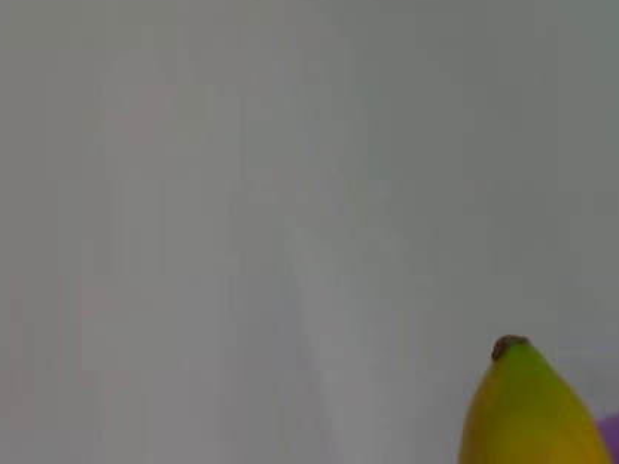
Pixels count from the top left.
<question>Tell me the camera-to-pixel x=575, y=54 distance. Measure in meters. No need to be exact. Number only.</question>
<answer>0.51</answer>
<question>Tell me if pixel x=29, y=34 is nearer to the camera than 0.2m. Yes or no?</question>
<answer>No</answer>
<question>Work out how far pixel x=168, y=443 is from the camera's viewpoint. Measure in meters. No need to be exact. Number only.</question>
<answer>0.33</answer>
